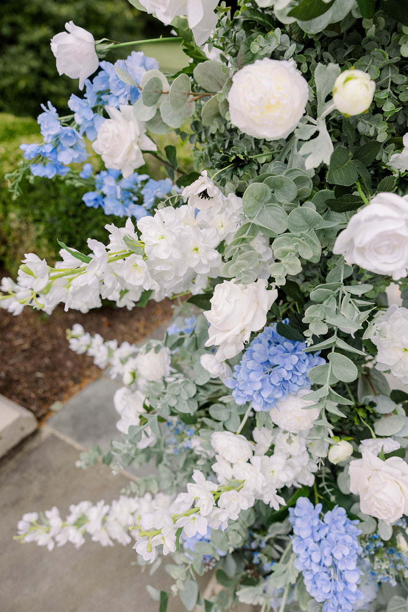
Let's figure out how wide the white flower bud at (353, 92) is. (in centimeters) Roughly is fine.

5 cm

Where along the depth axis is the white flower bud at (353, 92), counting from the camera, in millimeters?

535 mm

